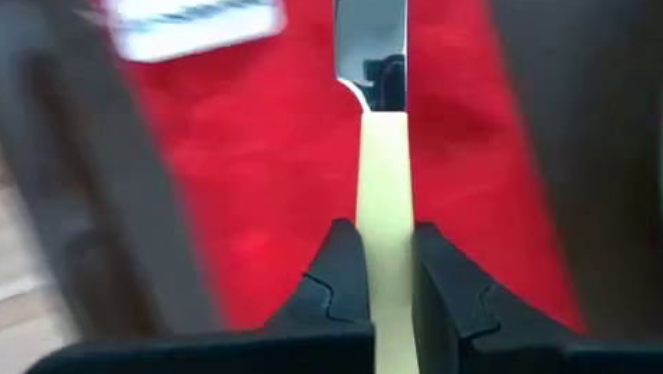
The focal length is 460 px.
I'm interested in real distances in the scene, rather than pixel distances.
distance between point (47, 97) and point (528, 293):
19 cm
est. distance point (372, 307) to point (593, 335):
11 cm
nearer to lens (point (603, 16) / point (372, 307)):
Point (372, 307)
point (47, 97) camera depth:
18 cm
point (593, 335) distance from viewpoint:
16 cm
